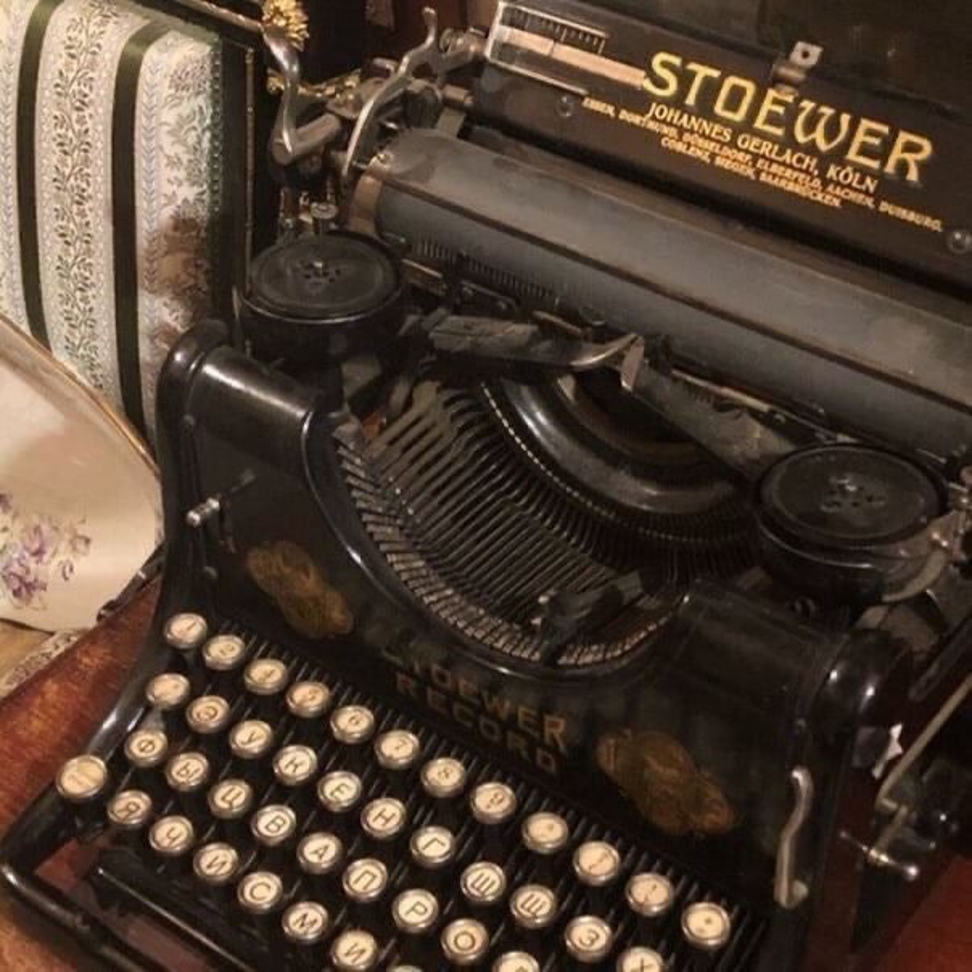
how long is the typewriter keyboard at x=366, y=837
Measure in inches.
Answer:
9.4in
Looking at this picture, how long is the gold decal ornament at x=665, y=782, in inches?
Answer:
2.0in
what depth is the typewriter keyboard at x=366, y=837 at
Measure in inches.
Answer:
33.4in
